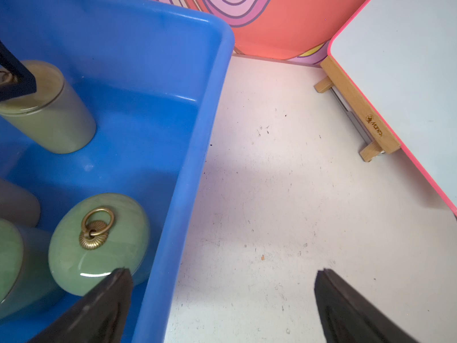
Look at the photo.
- fingers to the tea canister near [101, 235] forward along the gripper's axis: 58 millimeters
- TCP lateral offset to the tea canister near [101, 235]: 106 millimeters to the left
- gripper tip distance to the blue plastic basket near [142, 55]: 335 millimeters
